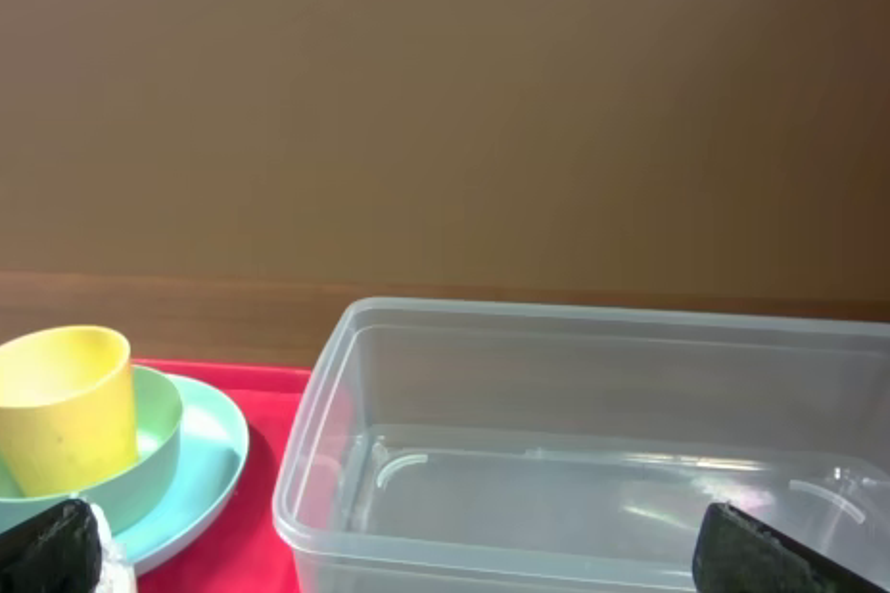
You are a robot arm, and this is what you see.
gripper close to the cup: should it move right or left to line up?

left

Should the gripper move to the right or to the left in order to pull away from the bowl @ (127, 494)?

right

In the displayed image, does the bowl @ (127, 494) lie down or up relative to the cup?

down

